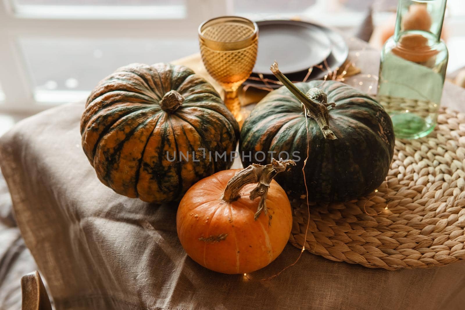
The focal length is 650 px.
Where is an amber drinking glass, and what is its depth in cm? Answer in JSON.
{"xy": [229, 54], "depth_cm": 93.6}
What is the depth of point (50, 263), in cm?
110.4
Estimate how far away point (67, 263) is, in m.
1.08
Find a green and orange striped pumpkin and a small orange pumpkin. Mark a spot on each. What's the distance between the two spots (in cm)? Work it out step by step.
Green and orange striped pumpkin: at (155, 131), depth ≈ 82.0 cm
Small orange pumpkin: at (236, 219), depth ≈ 76.2 cm
Difference across the image ≈ 14.4 cm
Depth difference = 82.0 − 76.2 = 5.8 cm
Straight-line distance = √(difference across the image² + depth difference²) = √(14.4² + 5.8²) = 15.5 cm
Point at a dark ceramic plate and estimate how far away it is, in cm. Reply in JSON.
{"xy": [316, 73], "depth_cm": 108.4}
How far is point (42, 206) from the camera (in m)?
1.05
